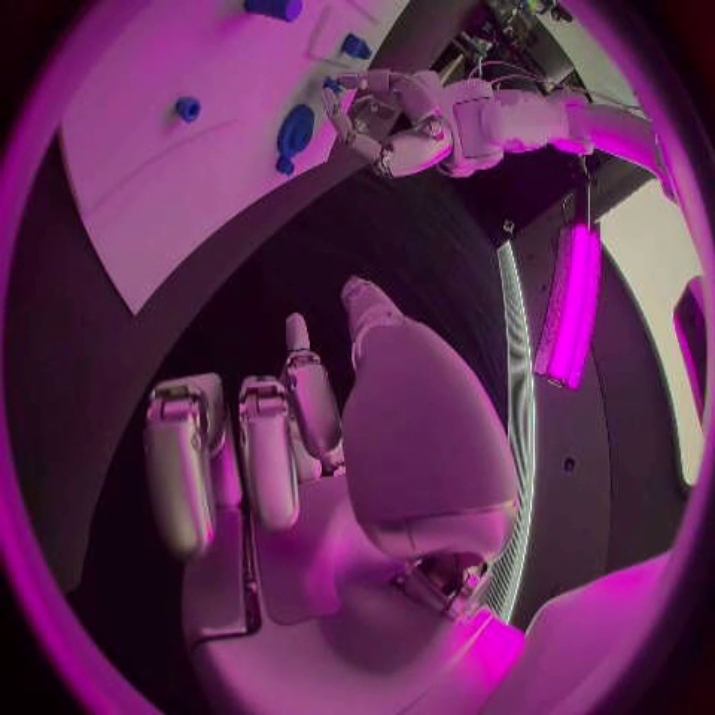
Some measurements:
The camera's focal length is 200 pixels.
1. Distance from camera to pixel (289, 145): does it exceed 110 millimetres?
Yep
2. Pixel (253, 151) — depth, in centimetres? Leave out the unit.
16.2
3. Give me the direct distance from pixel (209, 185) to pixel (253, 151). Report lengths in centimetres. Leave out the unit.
6.2
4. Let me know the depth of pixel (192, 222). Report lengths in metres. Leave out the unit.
0.148
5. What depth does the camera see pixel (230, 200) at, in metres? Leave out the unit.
0.183
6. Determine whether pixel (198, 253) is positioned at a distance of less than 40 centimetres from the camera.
Yep
